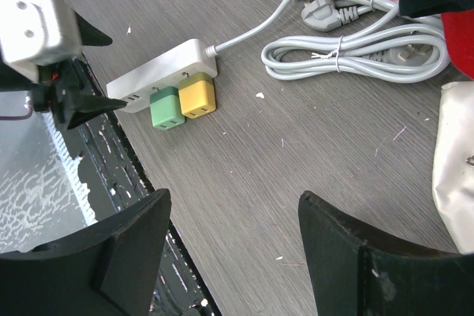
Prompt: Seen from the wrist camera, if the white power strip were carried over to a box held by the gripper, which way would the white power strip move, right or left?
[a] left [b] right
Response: b

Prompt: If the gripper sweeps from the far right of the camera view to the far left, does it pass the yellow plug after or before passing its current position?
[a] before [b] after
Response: b

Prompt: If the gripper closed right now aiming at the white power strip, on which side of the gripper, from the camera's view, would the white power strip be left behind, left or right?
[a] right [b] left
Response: b

